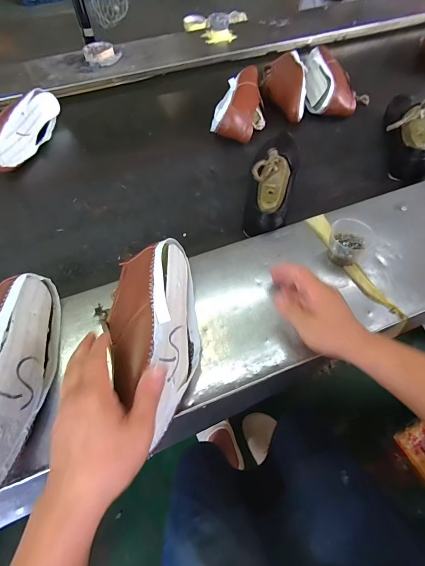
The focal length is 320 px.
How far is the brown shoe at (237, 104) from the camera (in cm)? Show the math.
Edge pixels: (243, 69), (243, 144)
True size across the view ~ 18.3 cm
Size in pixels = 144 - 69 = 75 px
Distance = focal length * true size / size in pixels = 320 * 18.3 / 75 = 78.1 cm
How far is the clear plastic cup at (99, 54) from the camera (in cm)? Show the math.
Edge pixels: (83, 54), (122, 54)
True size across the view ~ 11.2 cm
Size in pixels = 122 - 83 = 39 px
Distance = focal length * true size / size in pixels = 320 * 11.2 / 39 = 91.9 cm
